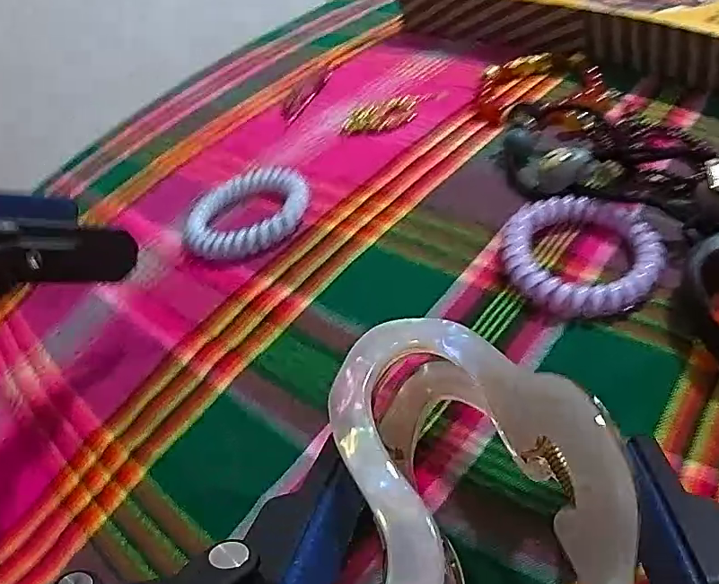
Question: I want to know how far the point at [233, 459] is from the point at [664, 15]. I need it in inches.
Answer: 14.8 in

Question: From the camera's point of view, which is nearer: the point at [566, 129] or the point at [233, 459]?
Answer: the point at [233, 459]

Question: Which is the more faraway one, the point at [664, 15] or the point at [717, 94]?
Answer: the point at [664, 15]

